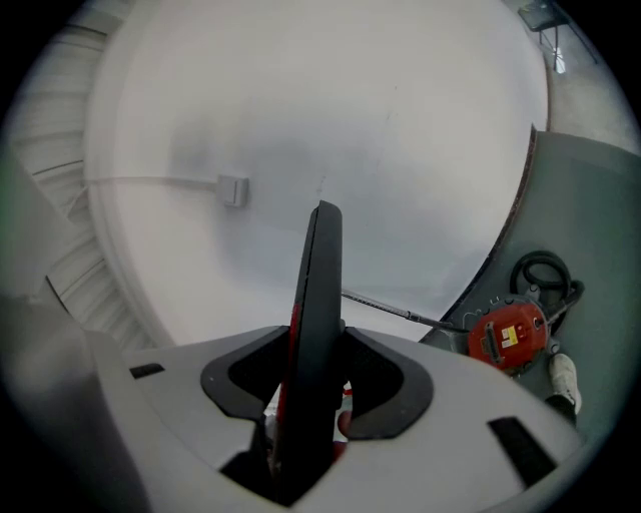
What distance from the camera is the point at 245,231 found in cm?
48.6

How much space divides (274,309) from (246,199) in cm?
49.6

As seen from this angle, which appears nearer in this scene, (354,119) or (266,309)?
(354,119)

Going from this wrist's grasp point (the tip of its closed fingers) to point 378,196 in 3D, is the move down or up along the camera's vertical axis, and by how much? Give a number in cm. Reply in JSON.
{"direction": "up", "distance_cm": 23.7}

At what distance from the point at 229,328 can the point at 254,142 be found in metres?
0.93

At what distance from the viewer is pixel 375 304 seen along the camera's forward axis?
2.043ft

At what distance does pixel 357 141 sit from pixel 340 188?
0.15 m

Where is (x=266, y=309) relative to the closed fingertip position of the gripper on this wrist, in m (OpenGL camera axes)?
(-0.250, -0.205, -0.573)

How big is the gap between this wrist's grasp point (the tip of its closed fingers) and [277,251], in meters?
0.45

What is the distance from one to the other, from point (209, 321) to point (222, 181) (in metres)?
0.81

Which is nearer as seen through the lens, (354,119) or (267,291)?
(354,119)

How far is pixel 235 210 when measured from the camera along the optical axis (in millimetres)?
449

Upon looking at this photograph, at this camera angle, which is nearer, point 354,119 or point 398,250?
point 354,119

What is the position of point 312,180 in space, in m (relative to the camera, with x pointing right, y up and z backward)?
(-0.022, 0.218, -0.415)

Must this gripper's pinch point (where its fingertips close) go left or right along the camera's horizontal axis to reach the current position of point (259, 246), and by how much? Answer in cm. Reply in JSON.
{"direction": "left", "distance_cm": 20.9}

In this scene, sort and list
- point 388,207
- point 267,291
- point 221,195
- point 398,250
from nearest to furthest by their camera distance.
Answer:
1. point 221,195
2. point 388,207
3. point 398,250
4. point 267,291

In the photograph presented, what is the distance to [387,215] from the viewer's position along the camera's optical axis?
0.47 meters

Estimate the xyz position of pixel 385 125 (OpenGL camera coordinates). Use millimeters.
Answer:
(185, 372, -334)

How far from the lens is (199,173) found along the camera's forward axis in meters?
0.38

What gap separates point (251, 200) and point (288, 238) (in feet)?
0.57

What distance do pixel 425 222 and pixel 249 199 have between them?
24.08 inches

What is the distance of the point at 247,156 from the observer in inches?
14.54

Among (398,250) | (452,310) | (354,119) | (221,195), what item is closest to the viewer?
(354,119)

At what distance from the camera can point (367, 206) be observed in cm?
45.7

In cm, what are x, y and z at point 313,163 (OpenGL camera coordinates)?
(-1.9, 26.1, -39.1)

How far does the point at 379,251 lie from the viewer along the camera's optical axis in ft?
1.77

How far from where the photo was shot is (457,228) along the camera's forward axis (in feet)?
1.62
